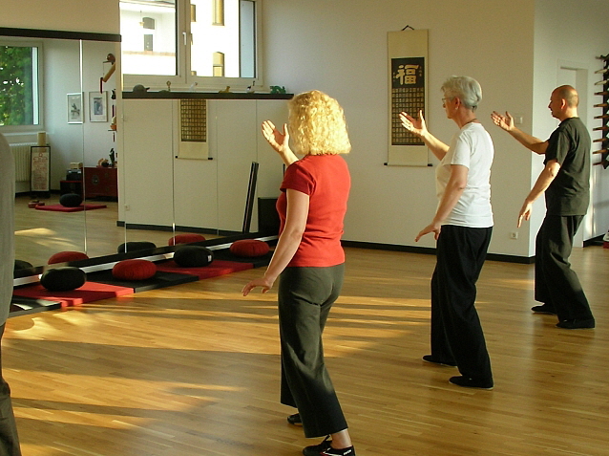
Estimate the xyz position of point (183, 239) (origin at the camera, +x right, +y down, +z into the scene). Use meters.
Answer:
(-1.12, 0.11, 8.61)

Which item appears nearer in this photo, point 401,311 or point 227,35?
point 401,311

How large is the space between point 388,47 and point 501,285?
119 inches

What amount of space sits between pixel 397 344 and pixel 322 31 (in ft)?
16.9

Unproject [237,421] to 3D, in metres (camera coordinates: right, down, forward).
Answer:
(-0.30, 0.87, 4.17)

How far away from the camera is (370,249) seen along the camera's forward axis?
9.79m

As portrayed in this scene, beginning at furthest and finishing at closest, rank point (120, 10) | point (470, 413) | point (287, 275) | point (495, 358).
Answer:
1. point (120, 10)
2. point (495, 358)
3. point (470, 413)
4. point (287, 275)

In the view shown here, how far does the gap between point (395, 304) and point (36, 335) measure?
8.47ft

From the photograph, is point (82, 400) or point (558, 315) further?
point (558, 315)

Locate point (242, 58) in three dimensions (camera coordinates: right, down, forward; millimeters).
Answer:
(-679, -1860, 10240)

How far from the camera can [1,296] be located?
285 centimetres

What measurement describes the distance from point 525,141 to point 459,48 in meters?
3.25

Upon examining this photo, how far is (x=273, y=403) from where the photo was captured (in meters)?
4.42

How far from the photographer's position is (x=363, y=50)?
9661 millimetres

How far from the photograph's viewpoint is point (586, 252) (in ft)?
31.7

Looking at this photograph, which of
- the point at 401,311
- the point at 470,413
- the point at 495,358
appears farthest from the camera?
the point at 401,311

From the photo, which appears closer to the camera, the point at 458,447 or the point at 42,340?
the point at 458,447

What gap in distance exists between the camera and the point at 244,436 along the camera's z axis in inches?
156

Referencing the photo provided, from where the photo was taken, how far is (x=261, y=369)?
16.5ft

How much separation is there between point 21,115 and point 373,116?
13.3 feet

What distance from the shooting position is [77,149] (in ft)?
23.8

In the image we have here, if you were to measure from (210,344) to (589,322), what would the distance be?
8.07 ft

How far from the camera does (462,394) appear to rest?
4.60 m
